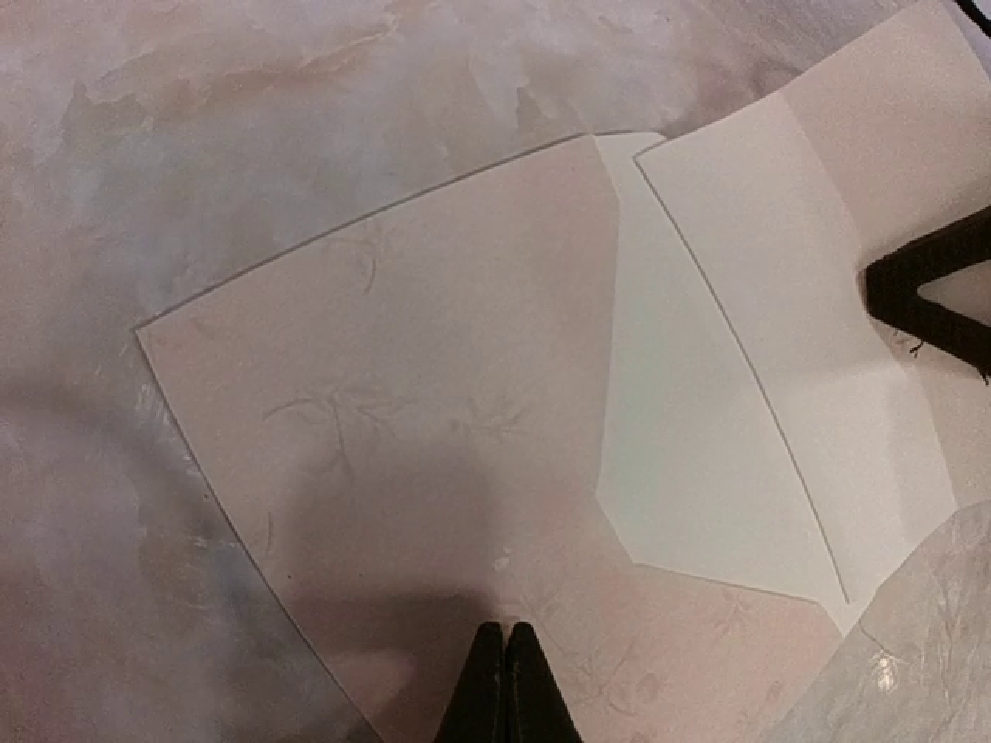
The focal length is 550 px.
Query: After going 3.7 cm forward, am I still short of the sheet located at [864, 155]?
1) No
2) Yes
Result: 2)
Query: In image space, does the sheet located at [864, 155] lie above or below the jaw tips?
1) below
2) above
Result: 2)
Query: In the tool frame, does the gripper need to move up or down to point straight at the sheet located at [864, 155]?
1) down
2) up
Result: 2)
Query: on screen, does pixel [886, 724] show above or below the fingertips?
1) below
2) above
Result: 1)
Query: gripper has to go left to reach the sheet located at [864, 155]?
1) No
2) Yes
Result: 1)
